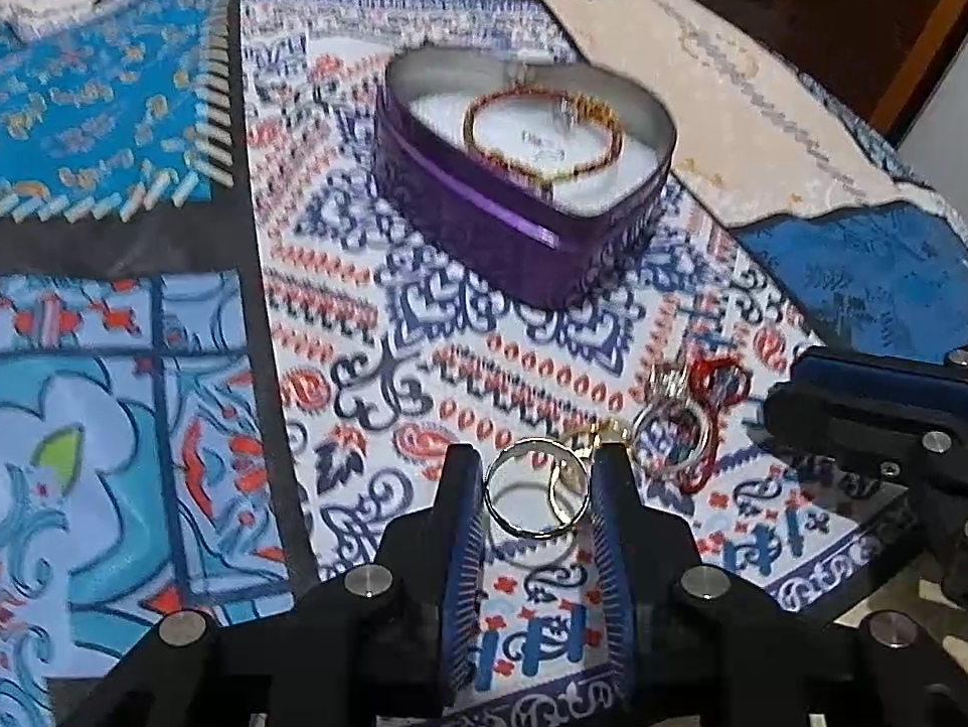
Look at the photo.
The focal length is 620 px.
**What depth does the camera see the patchwork bedspread @ [94, 343] at?**
Approximately 13.4 centimetres.

**Tell me how wide the purple heart tin @ [540, 248] is.**
Approximately 8.5 centimetres.

**Estimate the camera's range to the purple heart tin @ [540, 248].**
Approximately 16.0 centimetres.

